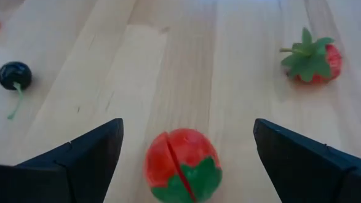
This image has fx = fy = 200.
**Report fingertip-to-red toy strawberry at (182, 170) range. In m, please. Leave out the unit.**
0.022

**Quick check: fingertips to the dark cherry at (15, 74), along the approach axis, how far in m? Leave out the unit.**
0.066

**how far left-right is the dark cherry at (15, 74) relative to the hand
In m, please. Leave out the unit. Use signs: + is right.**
-0.139

